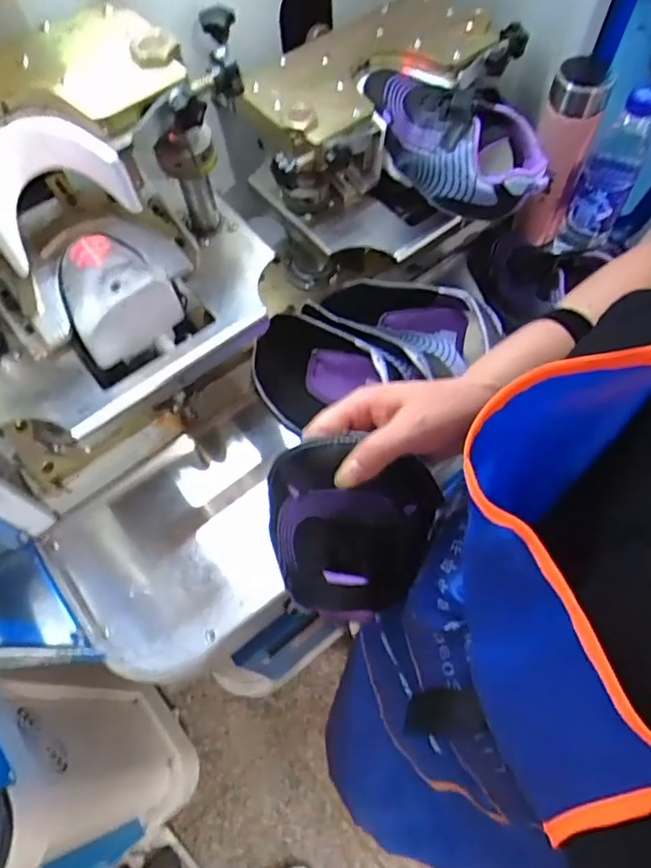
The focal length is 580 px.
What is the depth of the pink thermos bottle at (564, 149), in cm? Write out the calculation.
Edges: (594, 56), (526, 238)
True size ≈ 24.0 cm
Apparent size = √((594 - 526)² + (238 - 56)²) = 194 px
Depth = focal length × true size / apparent size = 580 × 24.0 / 194 = 71.8 cm
